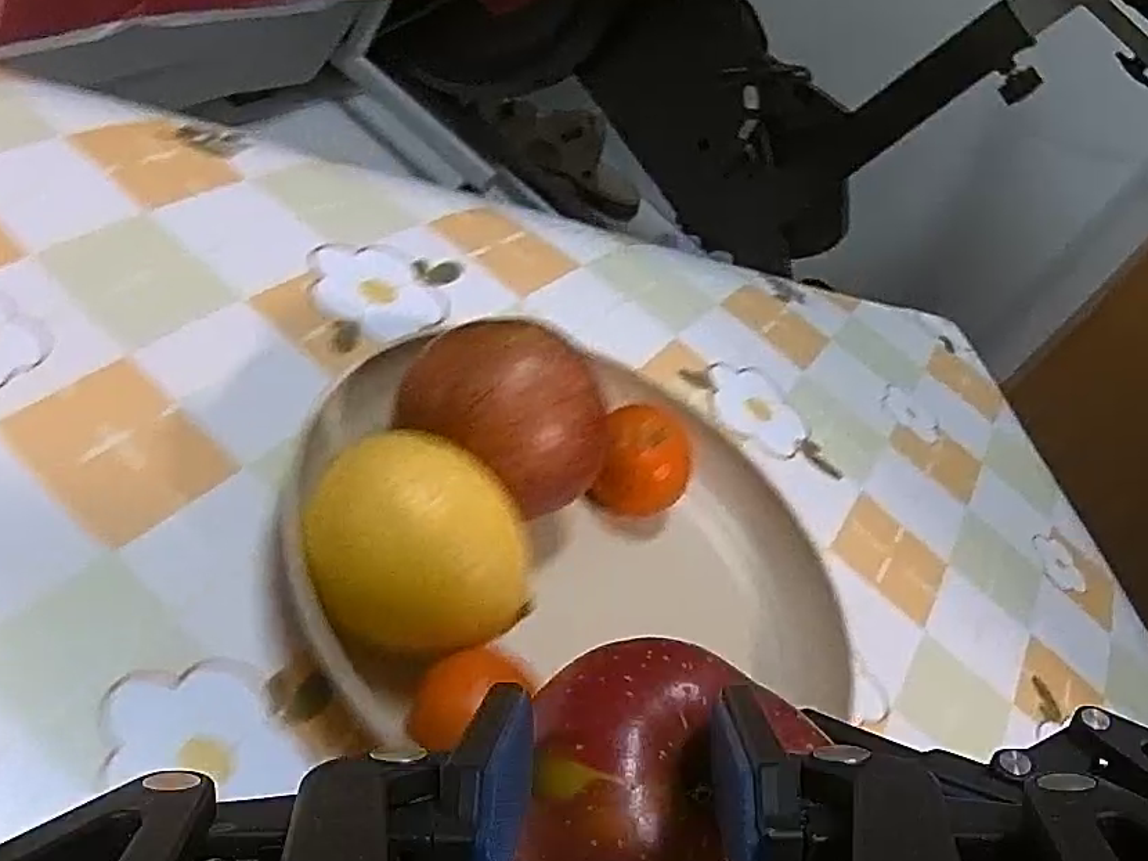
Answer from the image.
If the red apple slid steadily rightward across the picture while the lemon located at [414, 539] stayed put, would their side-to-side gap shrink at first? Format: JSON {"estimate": "no"}
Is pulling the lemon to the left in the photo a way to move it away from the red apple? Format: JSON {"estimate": "yes"}
